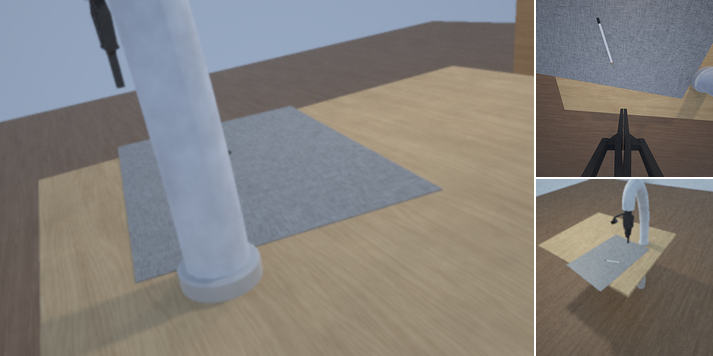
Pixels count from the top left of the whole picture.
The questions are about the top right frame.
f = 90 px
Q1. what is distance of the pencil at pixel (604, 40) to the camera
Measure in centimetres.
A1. 25.3

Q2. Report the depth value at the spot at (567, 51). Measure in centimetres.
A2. 27.5

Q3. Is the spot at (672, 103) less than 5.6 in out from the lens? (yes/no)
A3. no

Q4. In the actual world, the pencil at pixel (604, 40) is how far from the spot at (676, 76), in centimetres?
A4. 26.4

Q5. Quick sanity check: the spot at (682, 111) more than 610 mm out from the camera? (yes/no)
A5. no

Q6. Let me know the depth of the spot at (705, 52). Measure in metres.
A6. 0.265

